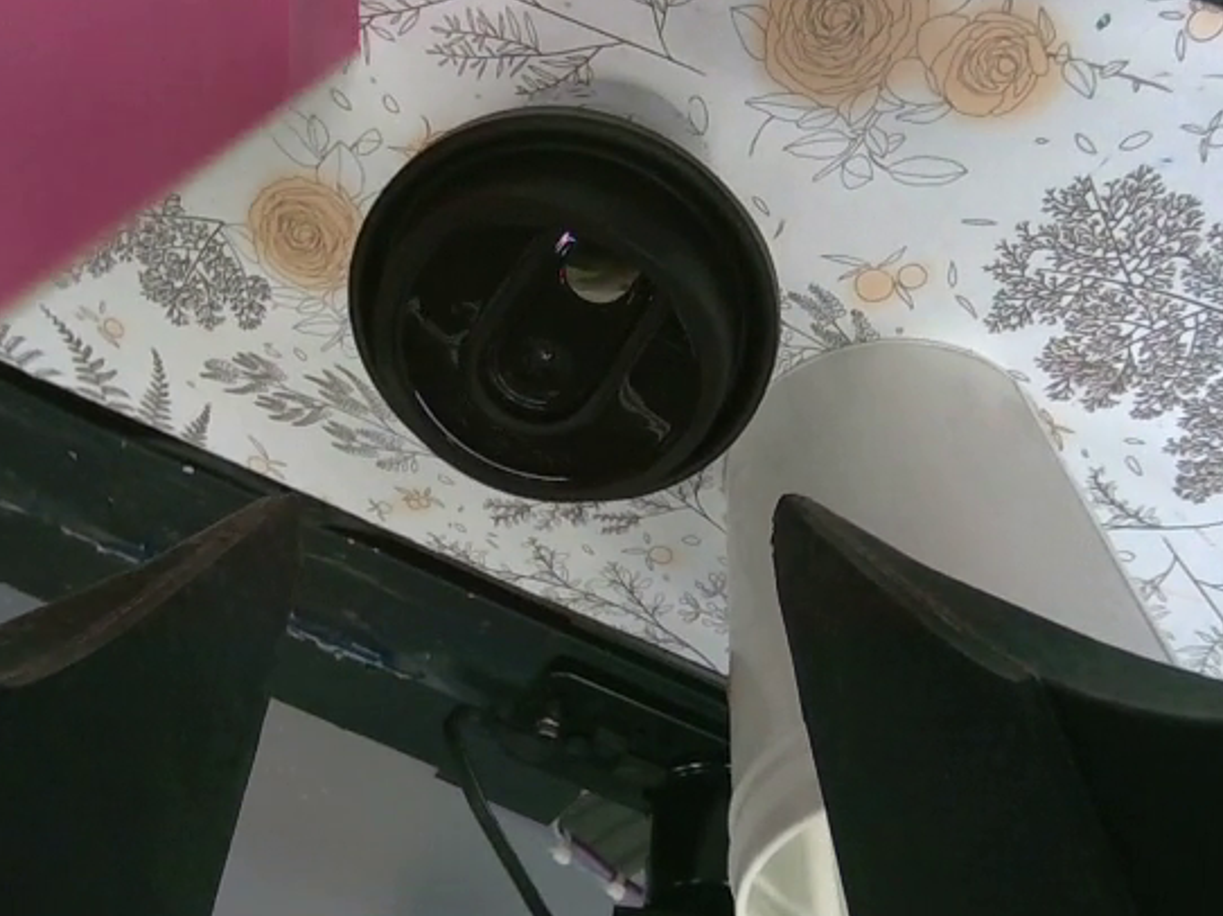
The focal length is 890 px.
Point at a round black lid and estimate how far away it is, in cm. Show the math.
Pixel: (565, 287)
Endpoints: (350, 304), (777, 304)
Span in pixels = 777 - 350 = 427 px
Actual span ~ 8.7 cm
Distance from the camera = focal length * actual span / span in pixels = 890 * 8.7 / 427 = 18.1 cm
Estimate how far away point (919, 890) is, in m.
0.091
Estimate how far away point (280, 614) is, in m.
0.137
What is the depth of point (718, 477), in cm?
31.4
